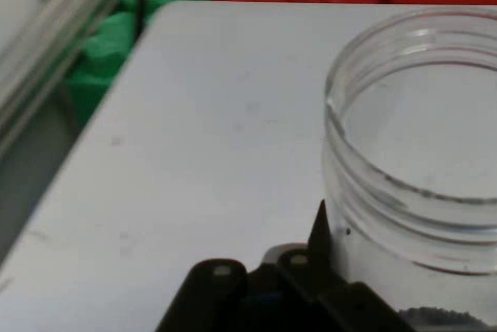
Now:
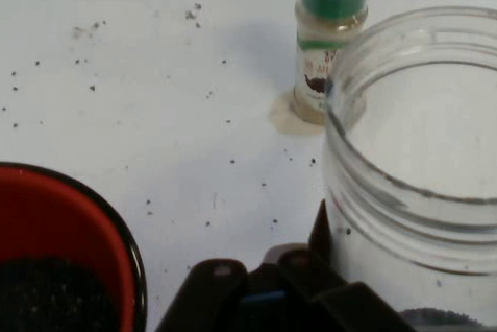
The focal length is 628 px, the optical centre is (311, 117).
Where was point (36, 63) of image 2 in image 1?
hidden
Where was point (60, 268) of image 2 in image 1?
out of view
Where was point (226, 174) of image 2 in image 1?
out of view
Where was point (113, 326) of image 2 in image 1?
out of view
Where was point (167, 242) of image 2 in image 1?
out of view
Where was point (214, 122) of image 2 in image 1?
out of view
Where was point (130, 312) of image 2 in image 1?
out of view
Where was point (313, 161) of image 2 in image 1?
out of view
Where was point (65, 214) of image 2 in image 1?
out of view
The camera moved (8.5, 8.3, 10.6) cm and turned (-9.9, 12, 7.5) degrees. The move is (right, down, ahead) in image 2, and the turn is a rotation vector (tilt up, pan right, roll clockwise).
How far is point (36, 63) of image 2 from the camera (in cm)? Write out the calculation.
Match in image 1: hidden, so can't triangulate
Estimated depth ~ 40.4 cm
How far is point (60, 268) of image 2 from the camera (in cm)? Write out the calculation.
Match in image 1: out of view, so can't triangulate
Estimated depth ~ 30.2 cm
